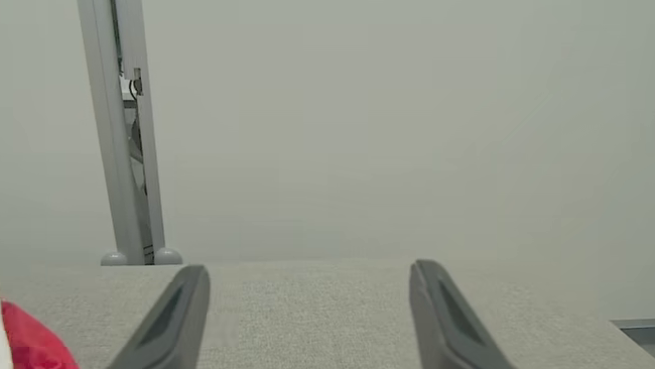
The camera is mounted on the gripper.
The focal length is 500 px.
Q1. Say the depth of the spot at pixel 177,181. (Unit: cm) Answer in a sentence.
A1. From the lens, the spot at pixel 177,181 is about 68.9 centimeters away.

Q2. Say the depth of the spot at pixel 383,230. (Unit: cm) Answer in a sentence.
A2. From the lens, the spot at pixel 383,230 is about 75.8 centimeters away.

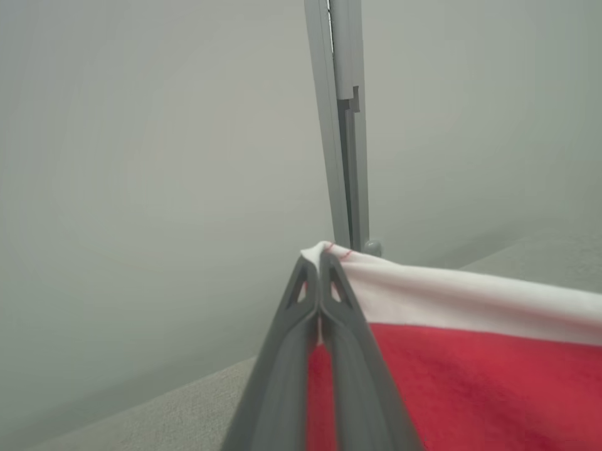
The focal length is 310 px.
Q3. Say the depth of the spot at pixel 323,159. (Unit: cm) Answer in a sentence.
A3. From the lens, the spot at pixel 323,159 is about 44.3 centimeters away.

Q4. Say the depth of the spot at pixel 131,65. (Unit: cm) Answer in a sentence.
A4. From the lens, the spot at pixel 131,65 is about 32.9 centimeters away.

